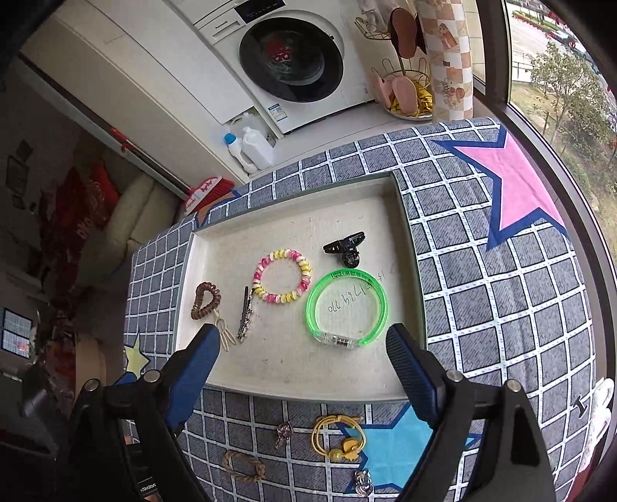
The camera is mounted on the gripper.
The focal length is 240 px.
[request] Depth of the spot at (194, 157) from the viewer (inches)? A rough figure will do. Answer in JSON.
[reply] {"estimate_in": 39}
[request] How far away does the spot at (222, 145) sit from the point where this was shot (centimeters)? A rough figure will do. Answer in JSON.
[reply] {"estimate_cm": 113}
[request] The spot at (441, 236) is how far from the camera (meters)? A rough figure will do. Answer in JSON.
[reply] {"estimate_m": 0.21}
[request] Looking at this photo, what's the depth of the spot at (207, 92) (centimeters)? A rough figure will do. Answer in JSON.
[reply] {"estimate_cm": 95}
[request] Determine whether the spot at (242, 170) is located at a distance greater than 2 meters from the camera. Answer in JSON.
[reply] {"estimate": false}
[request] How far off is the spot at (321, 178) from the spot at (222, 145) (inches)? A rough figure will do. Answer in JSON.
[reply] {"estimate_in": 43}
